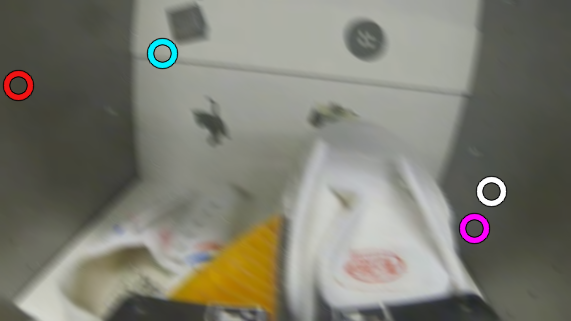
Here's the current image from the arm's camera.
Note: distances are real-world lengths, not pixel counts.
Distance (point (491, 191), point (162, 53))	34 cm.
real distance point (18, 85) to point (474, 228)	38 cm.
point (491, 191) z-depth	24 cm.
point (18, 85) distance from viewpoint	15 cm.
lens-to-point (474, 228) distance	26 cm.
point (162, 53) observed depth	29 cm.
